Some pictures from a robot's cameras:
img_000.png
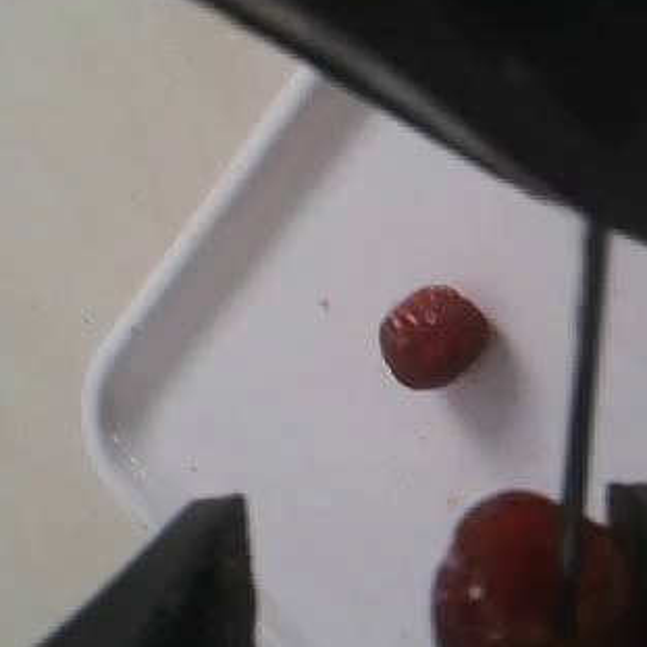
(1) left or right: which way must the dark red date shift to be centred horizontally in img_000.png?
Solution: Left
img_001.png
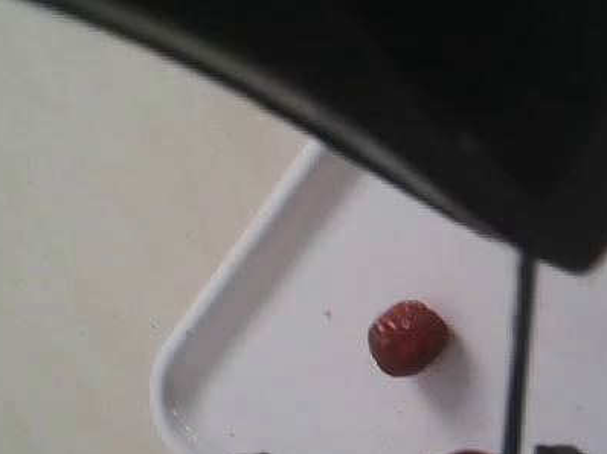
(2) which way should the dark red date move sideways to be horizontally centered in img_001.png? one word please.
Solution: Left
